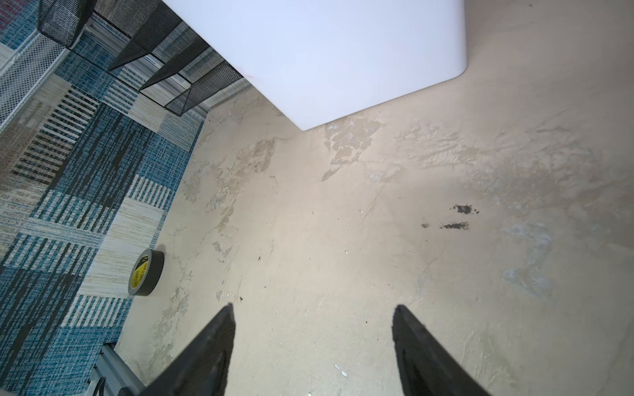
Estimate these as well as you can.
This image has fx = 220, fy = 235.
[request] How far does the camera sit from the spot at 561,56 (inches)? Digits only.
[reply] 8.8
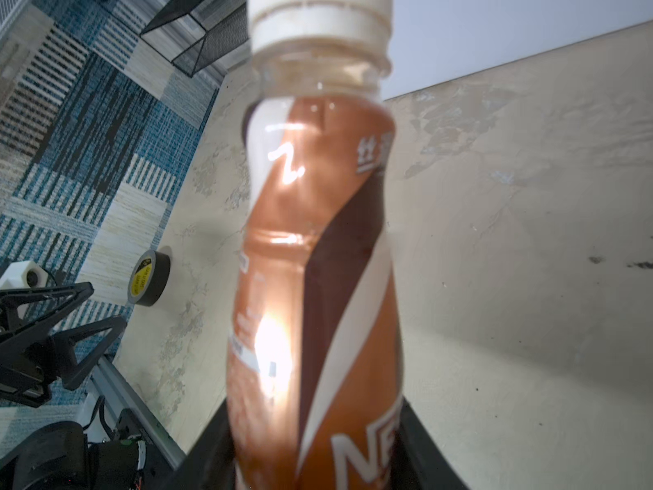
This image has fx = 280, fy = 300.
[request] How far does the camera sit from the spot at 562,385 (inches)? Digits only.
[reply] 7.3
